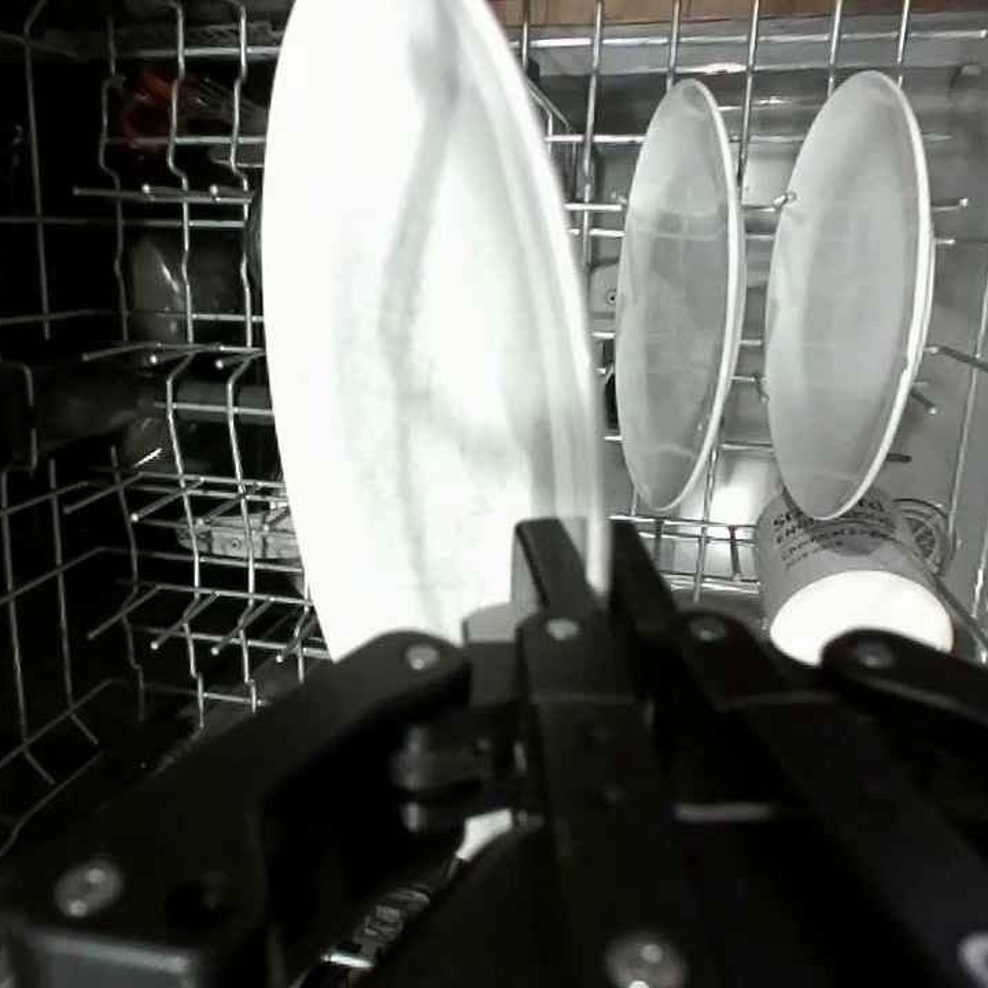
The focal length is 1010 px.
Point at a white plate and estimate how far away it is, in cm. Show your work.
Position in the image: (851, 276)
Endpoints: (835, 514), (864, 73)
Span in the image = √((864 - 835)² + (514 - 73)²) = 442 px
Physical span ≈ 19.0 cm
Depth = focal length · physical span / span in the image = 1010 · 19.0 / 442 = 43.4 cm
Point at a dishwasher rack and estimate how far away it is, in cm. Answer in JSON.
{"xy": [100, 612], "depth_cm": 70.8}
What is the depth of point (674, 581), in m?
0.616
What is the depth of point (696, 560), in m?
0.600
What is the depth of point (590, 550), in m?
0.156
